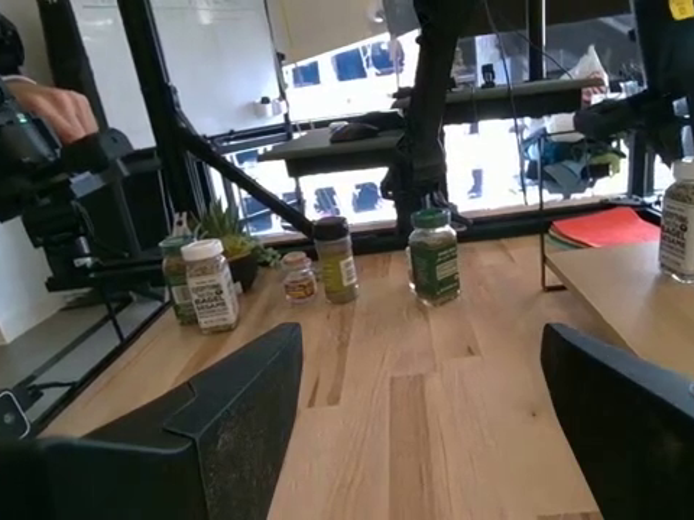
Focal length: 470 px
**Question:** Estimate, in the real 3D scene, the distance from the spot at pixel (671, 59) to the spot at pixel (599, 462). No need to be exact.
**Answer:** 0.42 meters

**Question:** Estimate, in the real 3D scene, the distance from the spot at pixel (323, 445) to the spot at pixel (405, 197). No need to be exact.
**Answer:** 0.46 meters

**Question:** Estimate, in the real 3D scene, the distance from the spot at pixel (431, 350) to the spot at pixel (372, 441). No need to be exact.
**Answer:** 0.13 meters

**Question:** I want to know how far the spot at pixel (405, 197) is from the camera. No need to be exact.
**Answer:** 0.74 meters

